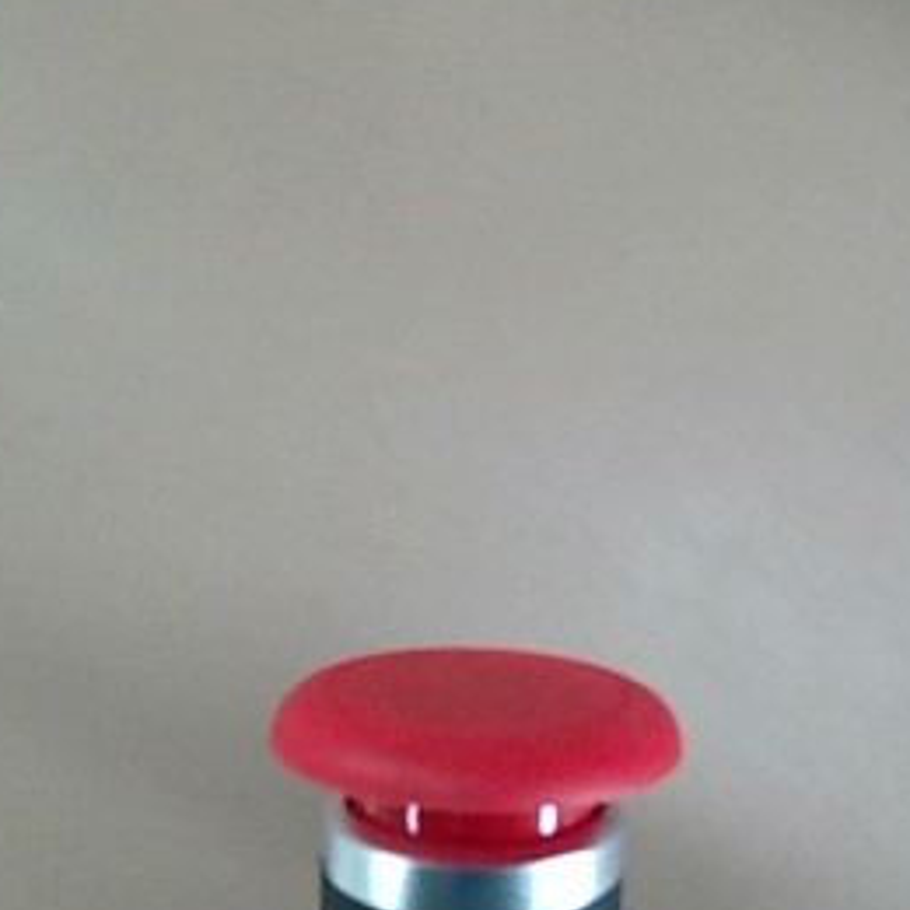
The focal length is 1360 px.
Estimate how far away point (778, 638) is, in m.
0.420
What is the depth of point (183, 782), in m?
0.434
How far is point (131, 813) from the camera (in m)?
0.435
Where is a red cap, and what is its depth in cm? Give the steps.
Position in the image: (481, 757)
Edges: (278, 756), (680, 756)
Size in pixels = 680 − 278 = 402 px
Physical size ≈ 3.9 cm
Depth = focal length × physical size ÷ size in pixels = 1360 × 3.9 ÷ 402 = 13.2 cm
